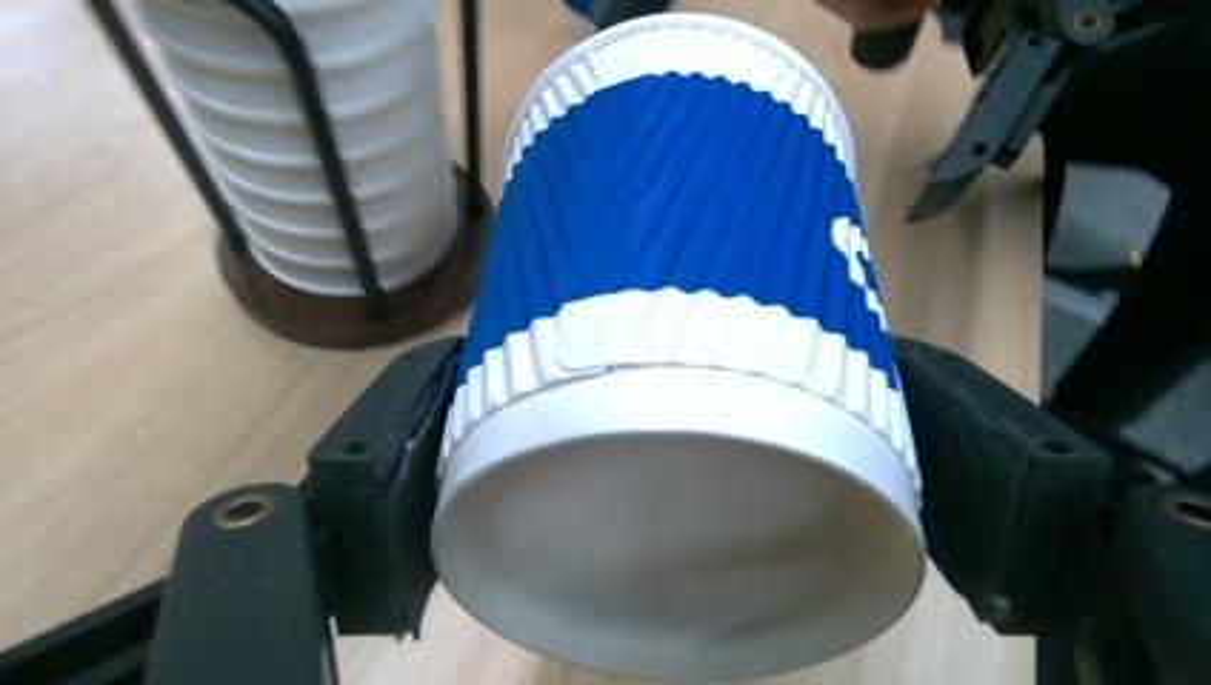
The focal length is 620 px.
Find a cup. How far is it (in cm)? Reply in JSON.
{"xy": [686, 286], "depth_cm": 6.5}
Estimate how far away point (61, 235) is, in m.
0.240
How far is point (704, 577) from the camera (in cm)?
7.4
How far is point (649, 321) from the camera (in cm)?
6.2
